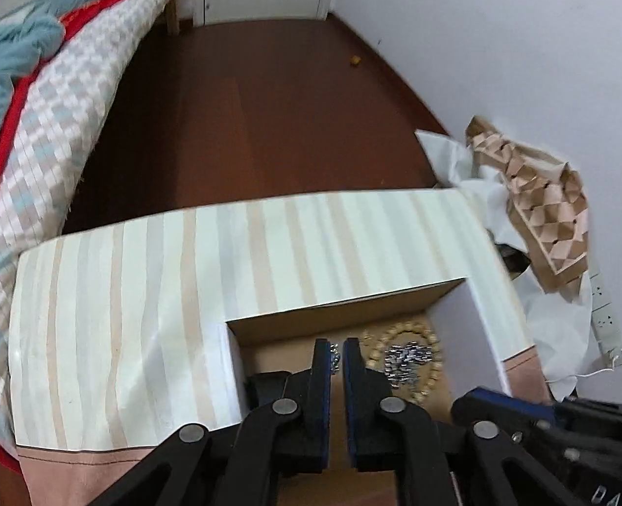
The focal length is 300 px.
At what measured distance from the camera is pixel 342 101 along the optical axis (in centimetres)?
115.9

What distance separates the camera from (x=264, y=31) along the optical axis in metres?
1.49

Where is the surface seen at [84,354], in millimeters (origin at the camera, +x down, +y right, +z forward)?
(86, -205, 201)

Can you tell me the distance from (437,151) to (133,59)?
1682 mm

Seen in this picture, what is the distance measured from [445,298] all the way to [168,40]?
2041 millimetres

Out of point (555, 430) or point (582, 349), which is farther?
point (582, 349)

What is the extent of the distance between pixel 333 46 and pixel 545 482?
1.90 metres

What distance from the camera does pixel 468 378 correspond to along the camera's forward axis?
20.4 centimetres

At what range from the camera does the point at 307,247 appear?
0.28 metres

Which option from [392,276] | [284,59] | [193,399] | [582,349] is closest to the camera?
[193,399]

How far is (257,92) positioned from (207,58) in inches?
18.98

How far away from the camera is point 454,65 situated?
0.88 metres

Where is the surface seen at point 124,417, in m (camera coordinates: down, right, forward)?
(0.125, -0.151, 0.177)

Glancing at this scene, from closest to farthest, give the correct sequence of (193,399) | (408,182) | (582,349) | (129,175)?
(193,399), (582,349), (129,175), (408,182)

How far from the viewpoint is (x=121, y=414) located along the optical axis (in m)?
0.18

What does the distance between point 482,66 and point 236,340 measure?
1.09 m

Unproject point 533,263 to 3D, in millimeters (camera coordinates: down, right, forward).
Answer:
(20, 544, 593)

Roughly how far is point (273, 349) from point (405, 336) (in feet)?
0.38

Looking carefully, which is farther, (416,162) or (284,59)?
(284,59)

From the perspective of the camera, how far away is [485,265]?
300 millimetres

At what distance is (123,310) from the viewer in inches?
8.92

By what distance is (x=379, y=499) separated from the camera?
0.18 metres

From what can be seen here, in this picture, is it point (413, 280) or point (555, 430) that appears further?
point (413, 280)
